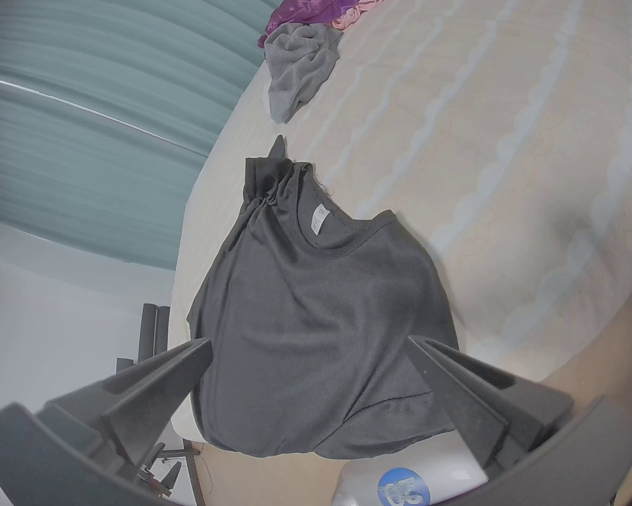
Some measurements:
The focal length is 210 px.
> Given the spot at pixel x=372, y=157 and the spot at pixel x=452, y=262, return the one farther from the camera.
the spot at pixel x=372, y=157
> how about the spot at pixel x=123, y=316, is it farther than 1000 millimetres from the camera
yes
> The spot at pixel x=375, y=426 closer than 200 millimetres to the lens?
yes
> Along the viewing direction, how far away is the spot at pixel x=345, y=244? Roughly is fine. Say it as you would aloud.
two hundred three millimetres
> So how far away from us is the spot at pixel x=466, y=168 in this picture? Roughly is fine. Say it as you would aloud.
one hundred thirty-three millimetres
